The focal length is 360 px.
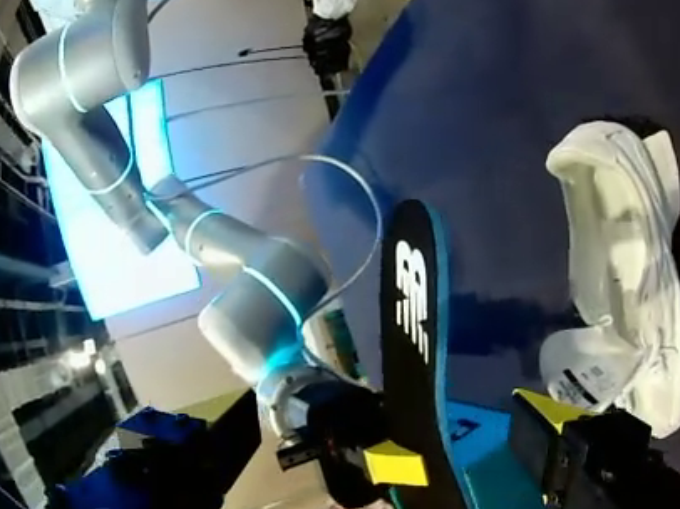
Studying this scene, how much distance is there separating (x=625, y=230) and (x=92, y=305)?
1935mm

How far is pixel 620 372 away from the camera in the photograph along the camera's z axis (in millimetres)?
177

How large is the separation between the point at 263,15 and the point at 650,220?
9.207ft

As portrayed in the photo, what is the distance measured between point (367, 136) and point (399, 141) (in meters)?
0.11

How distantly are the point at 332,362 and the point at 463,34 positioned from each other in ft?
5.49

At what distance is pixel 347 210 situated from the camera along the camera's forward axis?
0.84m

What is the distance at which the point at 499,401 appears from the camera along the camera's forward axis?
0.48 m

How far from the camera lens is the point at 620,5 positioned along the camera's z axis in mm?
176

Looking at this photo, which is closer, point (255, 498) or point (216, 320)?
point (216, 320)

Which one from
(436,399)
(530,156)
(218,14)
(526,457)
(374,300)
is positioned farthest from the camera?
(218,14)

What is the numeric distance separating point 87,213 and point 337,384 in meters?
1.59

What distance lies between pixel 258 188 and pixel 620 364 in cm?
217.4

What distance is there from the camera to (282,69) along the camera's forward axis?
2.27 metres

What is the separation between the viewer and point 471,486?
13.91 inches

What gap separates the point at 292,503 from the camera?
222.1 cm

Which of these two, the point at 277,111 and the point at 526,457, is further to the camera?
the point at 277,111

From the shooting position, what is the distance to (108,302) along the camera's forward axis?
4.872ft

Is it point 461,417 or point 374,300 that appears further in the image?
point 374,300

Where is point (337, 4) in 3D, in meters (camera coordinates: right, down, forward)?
(-0.072, -1.614, 1.879)

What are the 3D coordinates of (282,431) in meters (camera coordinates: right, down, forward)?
(-0.064, 0.181, 0.331)

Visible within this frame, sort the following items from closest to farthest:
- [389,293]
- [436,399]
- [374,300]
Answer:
[436,399]
[389,293]
[374,300]

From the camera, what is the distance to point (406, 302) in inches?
6.99

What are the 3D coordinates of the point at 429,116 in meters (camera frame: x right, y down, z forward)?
(0.125, -0.202, 0.475)
